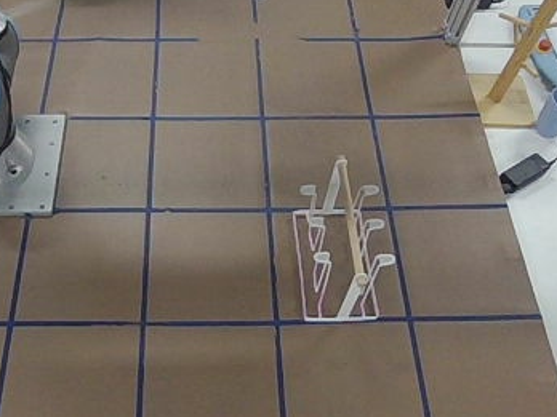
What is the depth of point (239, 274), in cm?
111.1
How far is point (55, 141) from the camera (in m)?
1.255
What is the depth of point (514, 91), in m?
1.409
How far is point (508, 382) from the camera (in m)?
1.002
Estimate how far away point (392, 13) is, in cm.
146.3
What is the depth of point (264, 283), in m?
1.100
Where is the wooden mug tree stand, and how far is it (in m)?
(509, 96), 1.403 m
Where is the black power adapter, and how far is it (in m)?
(522, 173), 1.284 m
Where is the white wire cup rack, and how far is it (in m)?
(338, 269), 1.110 m
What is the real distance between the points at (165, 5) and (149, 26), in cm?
8.8
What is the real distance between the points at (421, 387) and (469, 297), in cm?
20.3
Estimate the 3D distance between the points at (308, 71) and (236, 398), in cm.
78.4
